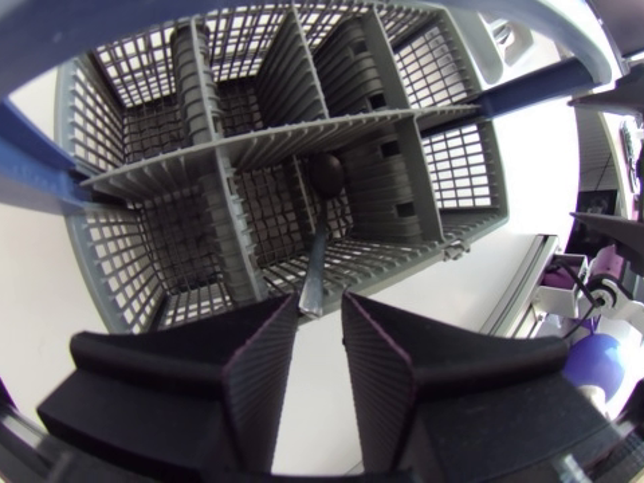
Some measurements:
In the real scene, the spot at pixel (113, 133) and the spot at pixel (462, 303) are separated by 36.7cm, point to point.
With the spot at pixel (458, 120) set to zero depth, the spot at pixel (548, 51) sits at 26.5cm.
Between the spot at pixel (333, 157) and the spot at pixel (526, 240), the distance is 34.4cm.
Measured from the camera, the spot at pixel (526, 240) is 37.6cm away.
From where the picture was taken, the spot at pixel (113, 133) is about 14.7cm away.
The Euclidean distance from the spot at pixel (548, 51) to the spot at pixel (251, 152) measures 72.2cm.
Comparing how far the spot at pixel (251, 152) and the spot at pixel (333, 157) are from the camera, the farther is the spot at pixel (333, 157).
